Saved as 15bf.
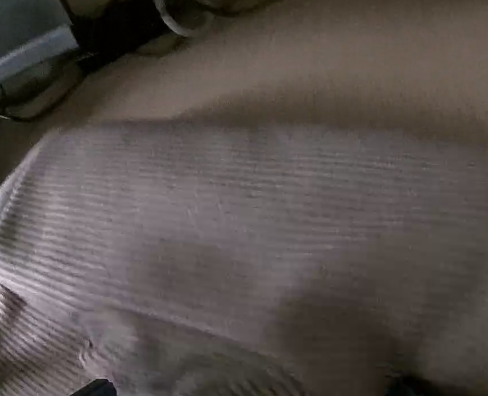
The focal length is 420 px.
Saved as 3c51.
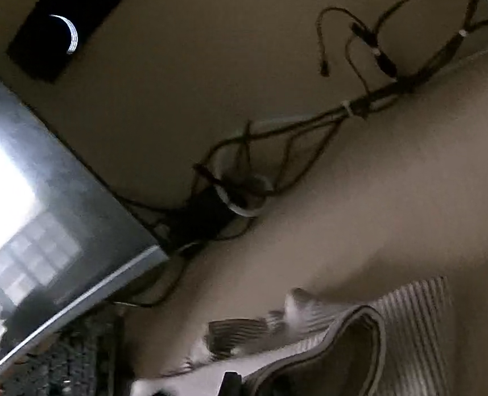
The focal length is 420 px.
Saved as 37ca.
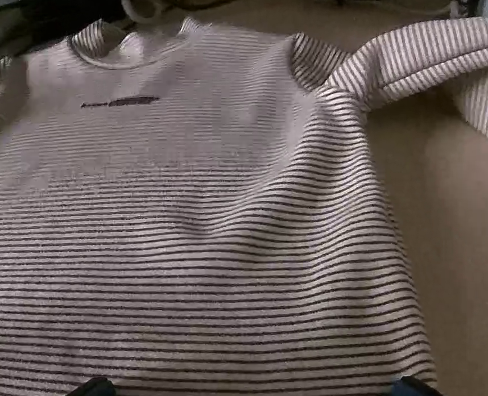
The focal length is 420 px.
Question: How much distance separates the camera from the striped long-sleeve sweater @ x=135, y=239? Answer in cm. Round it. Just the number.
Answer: 19

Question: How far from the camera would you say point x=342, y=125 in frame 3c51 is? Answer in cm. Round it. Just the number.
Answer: 47

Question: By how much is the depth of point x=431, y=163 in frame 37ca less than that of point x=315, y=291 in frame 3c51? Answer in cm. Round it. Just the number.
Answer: 10

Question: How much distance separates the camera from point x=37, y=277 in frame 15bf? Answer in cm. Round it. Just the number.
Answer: 18

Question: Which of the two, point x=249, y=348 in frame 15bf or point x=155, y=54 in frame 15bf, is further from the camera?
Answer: point x=155, y=54 in frame 15bf

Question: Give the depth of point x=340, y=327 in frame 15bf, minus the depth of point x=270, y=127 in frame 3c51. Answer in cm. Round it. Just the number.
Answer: -37

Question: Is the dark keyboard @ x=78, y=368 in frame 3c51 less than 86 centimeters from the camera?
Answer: yes

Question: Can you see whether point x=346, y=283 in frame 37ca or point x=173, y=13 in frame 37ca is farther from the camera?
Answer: point x=173, y=13 in frame 37ca

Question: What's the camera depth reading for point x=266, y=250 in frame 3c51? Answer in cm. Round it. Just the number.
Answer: 43

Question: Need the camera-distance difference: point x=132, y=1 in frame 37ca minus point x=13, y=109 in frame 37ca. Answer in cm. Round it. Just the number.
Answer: 11

